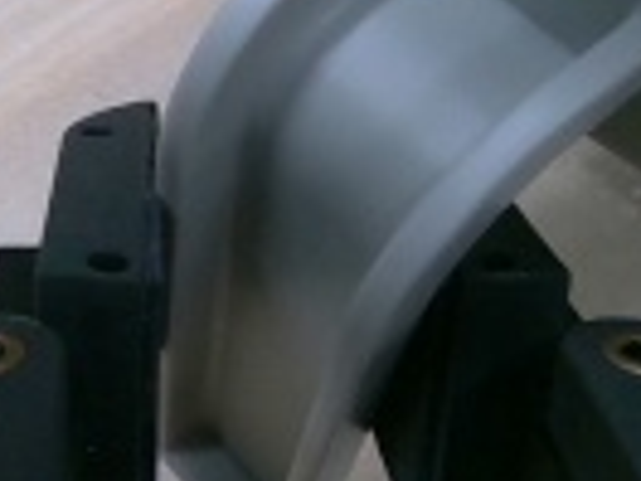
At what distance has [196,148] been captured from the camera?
3.41 inches

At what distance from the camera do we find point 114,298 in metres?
0.079

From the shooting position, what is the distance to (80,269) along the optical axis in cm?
8.0

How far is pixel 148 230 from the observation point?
0.086 meters

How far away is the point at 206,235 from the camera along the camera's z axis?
0.092 meters

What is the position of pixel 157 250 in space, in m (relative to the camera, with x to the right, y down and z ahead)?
(-0.014, 0.001, 0.086)

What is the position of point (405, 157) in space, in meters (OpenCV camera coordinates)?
(0.006, -0.006, 0.083)

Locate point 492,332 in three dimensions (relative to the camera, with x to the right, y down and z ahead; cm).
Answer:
(1.3, 0.7, 8.4)

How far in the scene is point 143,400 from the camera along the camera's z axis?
0.272 feet

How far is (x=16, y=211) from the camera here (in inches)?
6.45

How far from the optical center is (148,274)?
0.081 metres

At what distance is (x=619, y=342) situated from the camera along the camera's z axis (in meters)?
0.082
